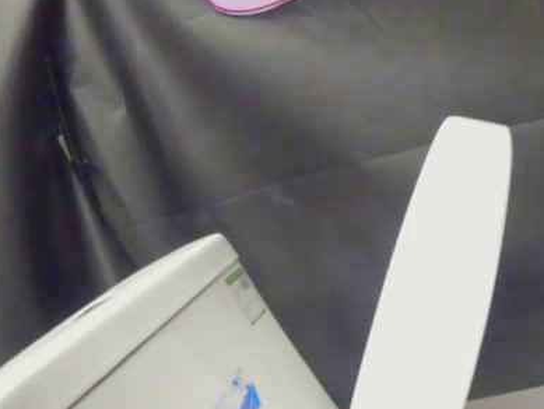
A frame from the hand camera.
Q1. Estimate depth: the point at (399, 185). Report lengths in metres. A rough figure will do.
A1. 0.69 metres

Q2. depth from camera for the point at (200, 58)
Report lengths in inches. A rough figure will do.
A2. 31 inches

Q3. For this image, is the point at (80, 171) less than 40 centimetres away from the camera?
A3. No

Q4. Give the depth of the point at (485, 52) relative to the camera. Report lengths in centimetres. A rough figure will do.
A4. 58 centimetres

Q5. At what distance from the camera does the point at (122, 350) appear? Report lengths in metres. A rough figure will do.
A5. 0.33 metres

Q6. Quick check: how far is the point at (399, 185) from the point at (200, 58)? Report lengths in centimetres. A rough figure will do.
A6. 44 centimetres

